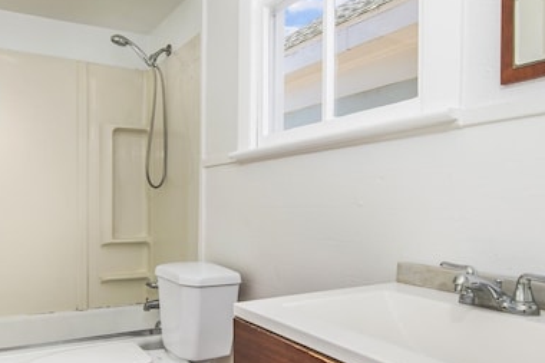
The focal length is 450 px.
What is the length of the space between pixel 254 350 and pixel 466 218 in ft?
1.85

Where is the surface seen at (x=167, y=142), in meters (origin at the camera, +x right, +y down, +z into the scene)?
(-0.62, -0.22, 2.66)

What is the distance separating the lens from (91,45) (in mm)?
2819

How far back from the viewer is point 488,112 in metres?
1.01

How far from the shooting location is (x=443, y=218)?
3.56 ft

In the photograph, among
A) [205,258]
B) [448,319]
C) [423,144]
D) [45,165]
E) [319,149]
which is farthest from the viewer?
[45,165]

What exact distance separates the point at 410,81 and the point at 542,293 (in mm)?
658

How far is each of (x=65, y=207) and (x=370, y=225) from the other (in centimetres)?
206

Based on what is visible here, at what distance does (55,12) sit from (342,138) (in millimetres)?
2108

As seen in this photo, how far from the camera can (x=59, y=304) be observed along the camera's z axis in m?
2.58

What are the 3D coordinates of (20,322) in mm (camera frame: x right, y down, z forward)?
(-1367, 762, 2316)

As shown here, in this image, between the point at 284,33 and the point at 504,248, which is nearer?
the point at 504,248

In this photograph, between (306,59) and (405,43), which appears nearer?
(405,43)

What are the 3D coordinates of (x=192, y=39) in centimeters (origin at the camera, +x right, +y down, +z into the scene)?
(-41, -71, 235)

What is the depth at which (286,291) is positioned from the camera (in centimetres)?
157

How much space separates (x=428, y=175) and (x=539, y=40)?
1.14 feet

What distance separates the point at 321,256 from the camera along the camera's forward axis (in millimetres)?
1418

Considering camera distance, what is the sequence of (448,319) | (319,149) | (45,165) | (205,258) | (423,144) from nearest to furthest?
(448,319) → (423,144) → (319,149) → (205,258) → (45,165)

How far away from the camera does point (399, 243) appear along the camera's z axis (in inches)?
46.4

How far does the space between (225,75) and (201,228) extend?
71 cm

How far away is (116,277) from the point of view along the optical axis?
2.76m

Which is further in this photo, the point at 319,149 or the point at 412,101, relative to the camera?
the point at 319,149

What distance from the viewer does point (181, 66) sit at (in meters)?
2.49
